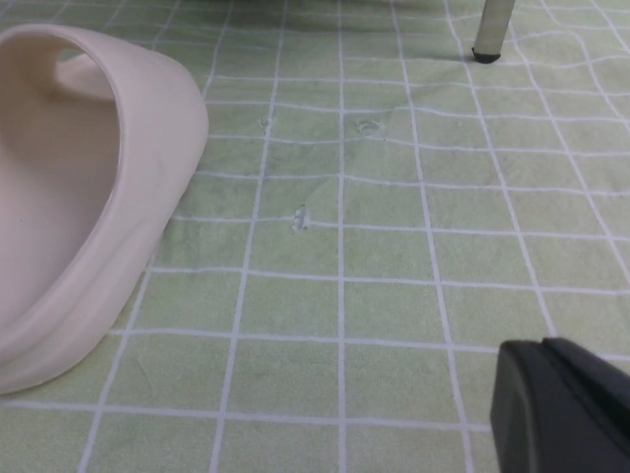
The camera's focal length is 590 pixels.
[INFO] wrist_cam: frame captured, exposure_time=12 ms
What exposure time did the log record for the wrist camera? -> The log recorded an exposure time of 12 ms.
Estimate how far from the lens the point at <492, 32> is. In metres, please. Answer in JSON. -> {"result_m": 0.457}
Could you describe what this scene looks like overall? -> A green surface with a grid of pale lines fills most of the view. A smooth, pale pink curved object with an opening sits on the left, and a dark gripper finger pokes in at the lower right. At the top, a greyish leg with a dark foot rests on the surface.
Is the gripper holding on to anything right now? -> No, the visible part of the gripper doesn't appear to be holding anything.
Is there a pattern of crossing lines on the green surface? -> Yes, a pale grid.
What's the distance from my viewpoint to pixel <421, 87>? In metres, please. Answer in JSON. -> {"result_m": 0.438}
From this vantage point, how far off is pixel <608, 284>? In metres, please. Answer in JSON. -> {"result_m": 0.307}
